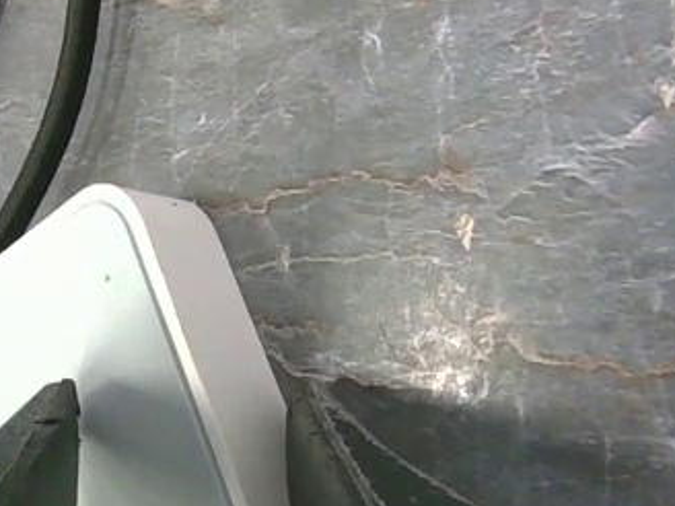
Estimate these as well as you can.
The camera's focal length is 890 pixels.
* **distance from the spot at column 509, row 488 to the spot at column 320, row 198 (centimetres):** 5.6
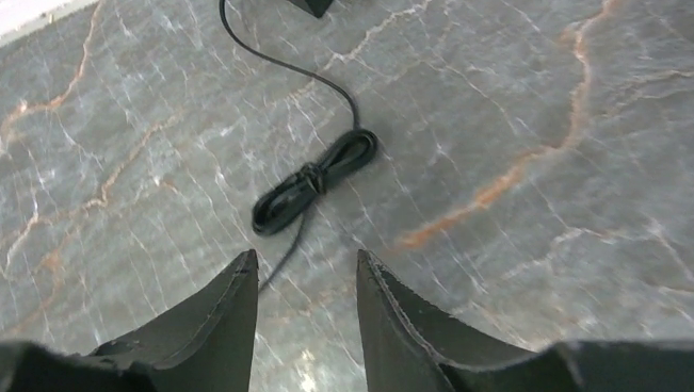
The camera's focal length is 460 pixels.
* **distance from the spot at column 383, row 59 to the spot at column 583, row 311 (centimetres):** 12.6
